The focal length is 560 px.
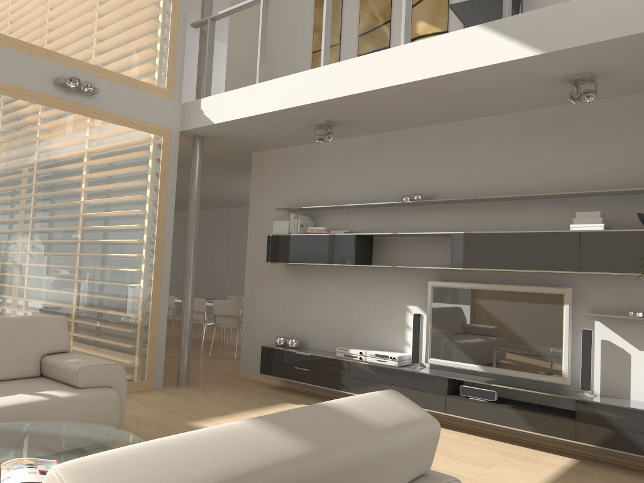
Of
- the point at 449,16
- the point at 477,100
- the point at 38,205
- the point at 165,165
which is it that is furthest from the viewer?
the point at 165,165

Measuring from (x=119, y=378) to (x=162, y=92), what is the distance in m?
3.16

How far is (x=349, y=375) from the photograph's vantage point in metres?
5.24

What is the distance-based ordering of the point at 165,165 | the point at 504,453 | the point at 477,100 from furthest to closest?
the point at 165,165 → the point at 477,100 → the point at 504,453

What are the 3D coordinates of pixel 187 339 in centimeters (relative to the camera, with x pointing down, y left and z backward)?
(104, 144, -594)

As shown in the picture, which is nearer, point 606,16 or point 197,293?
point 606,16

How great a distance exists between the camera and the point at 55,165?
4.93m

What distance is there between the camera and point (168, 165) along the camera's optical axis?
583 cm

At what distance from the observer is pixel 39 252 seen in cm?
483

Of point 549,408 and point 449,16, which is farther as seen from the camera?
point 449,16

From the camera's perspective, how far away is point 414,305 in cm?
520

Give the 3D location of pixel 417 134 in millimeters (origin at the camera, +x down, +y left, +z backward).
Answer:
(-1025, -916, -5330)

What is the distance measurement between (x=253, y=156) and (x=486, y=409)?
13.1 feet

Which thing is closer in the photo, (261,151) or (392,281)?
(392,281)

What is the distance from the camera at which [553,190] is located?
14.7 feet

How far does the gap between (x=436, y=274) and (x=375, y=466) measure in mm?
3612

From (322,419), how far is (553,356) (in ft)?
10.7

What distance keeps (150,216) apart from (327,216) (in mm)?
1825

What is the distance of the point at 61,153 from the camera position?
498cm

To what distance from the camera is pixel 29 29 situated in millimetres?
4767

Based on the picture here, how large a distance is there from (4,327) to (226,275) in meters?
8.87

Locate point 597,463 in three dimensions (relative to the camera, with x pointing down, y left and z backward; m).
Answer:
(1.59, -1.97, -3.99)

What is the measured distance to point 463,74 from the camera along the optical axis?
12.9 feet
